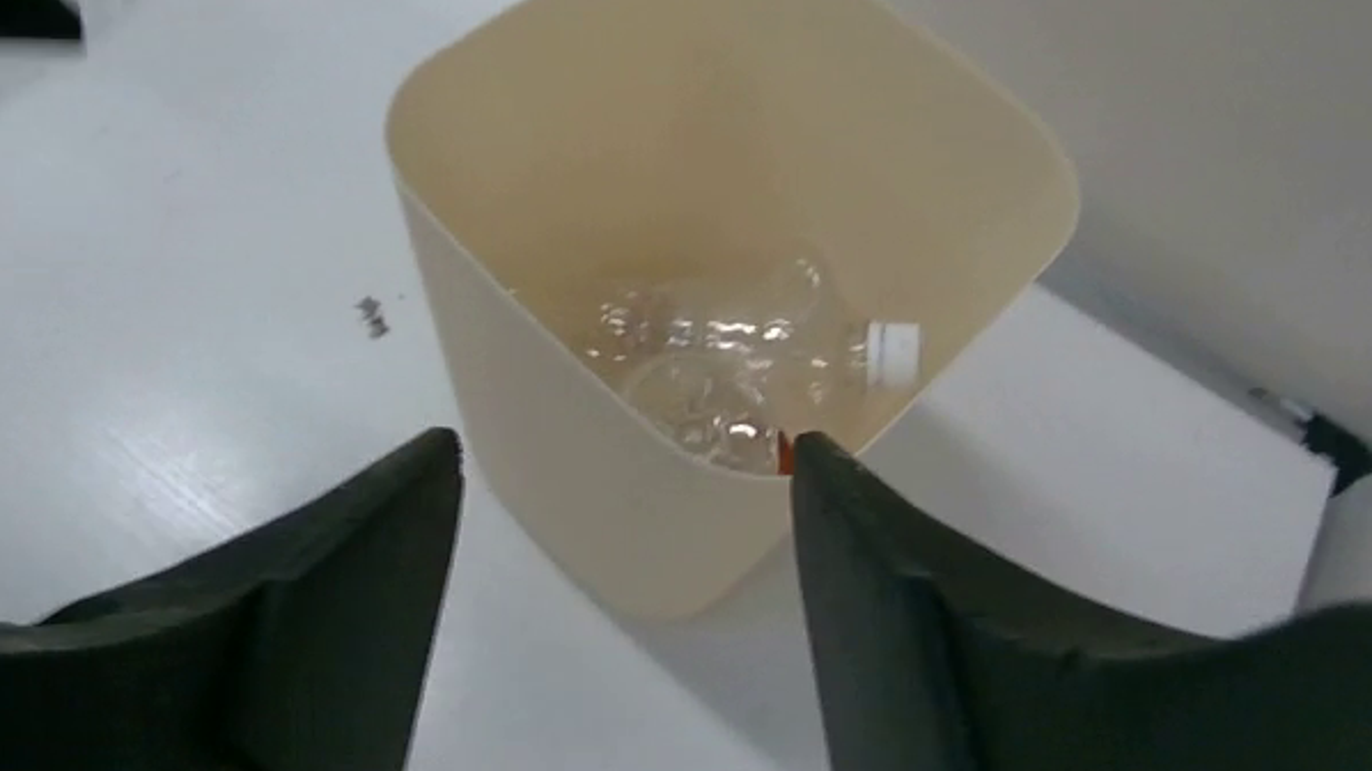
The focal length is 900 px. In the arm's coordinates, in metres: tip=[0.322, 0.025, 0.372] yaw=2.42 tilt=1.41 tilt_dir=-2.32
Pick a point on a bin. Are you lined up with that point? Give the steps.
Bin: pixel (700, 106)
Going straight down, the gripper lands at: (550, 734)
Offset right in the picture ~ 0.048 m
Offset up in the picture ~ 0.253 m
Picture right, in the arm's axes = (cos(yaw), sin(yaw)) = (cos(2.42), sin(2.42)) = (-0.751, 0.661)
Picture up, in the arm's axes = (-sin(yaw), cos(yaw)) = (-0.661, -0.751)
Move = offset right * picture right + offset up * picture up = 0.048 * (-0.751, 0.661) + 0.253 * (-0.661, -0.751) = (-0.203, -0.158) m
Goal = tip + move = (0.322, 0.025) + (-0.203, -0.158) = (0.119, -0.133) m
Length of the move = sqrt((-0.203)**2 + (-0.158)**2) = 0.257 m
Lined up (within 0.02 m)? 0.257 >= 0.02, so no
